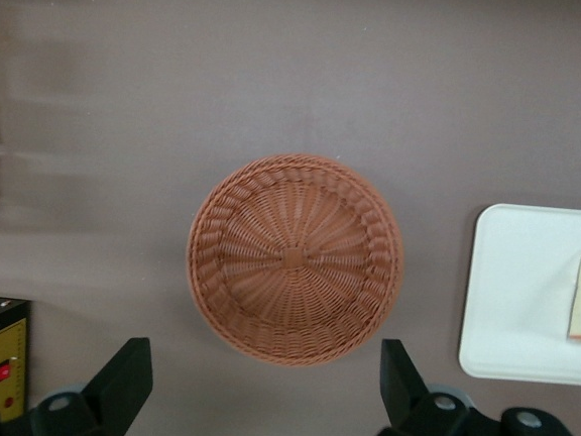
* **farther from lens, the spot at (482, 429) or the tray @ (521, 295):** the tray @ (521, 295)
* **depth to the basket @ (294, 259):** 22.5 inches
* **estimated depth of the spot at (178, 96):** 22.3 inches
